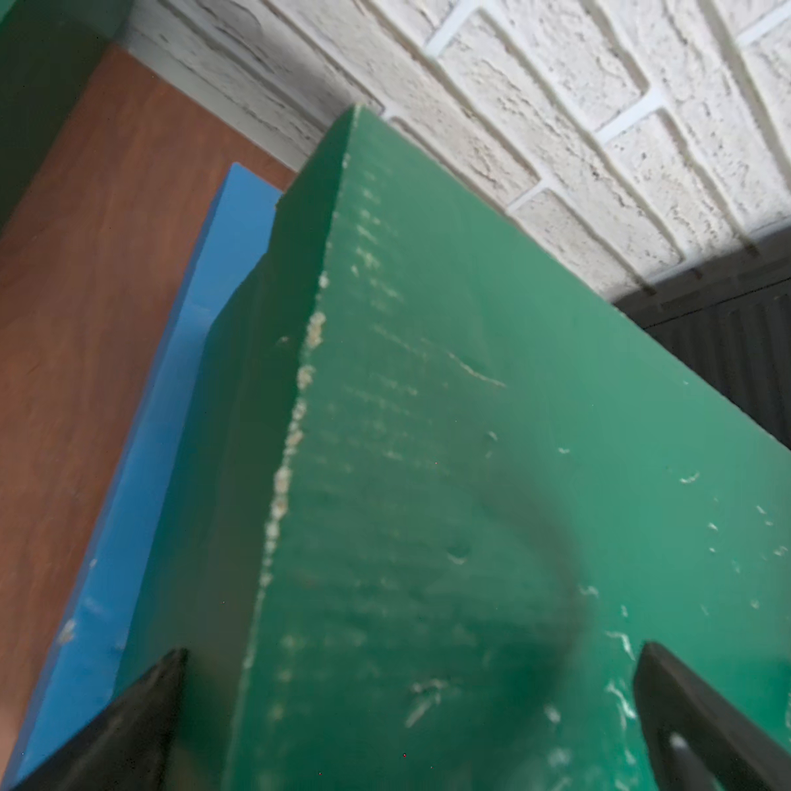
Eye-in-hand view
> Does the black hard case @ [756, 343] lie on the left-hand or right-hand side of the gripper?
right
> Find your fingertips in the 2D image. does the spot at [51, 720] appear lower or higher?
lower
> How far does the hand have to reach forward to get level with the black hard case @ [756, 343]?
29.7 centimeters
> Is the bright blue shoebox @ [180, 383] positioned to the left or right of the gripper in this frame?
left
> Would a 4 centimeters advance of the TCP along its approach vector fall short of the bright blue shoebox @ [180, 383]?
yes
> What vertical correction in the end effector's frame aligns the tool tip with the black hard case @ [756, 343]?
4.0 centimeters down
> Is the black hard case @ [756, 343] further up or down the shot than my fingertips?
up
